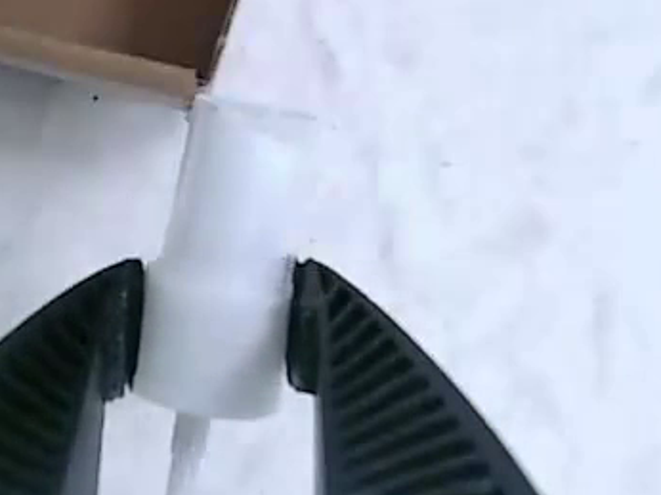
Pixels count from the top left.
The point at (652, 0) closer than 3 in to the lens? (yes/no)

no

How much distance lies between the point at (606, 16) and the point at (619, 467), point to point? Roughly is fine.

It's about 4 in.

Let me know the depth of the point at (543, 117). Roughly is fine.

Roughly 8 in.

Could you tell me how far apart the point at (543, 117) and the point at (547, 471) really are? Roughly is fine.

approx 3 in

